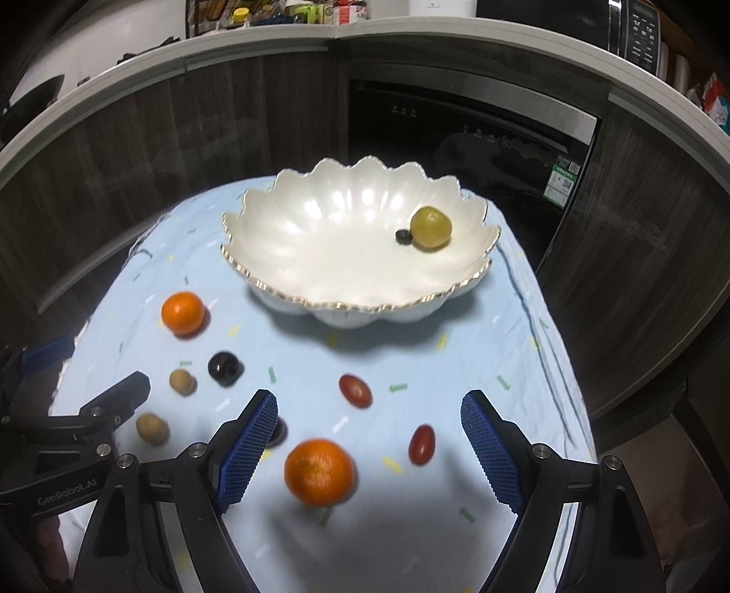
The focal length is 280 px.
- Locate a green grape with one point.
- x=430, y=227
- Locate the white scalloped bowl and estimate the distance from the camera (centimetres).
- x=319, y=246, 32.3 centimetres
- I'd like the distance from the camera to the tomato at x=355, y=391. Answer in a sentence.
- I'd estimate 20.1 centimetres.
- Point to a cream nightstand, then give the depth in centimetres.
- No cream nightstand in view, so I can't say.
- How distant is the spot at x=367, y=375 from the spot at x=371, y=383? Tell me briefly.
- Roughly 0.7 centimetres in a straight line.
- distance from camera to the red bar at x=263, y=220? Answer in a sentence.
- This photo doesn't show any red bar.
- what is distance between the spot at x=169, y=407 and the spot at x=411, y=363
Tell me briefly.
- 21.5 centimetres or so.
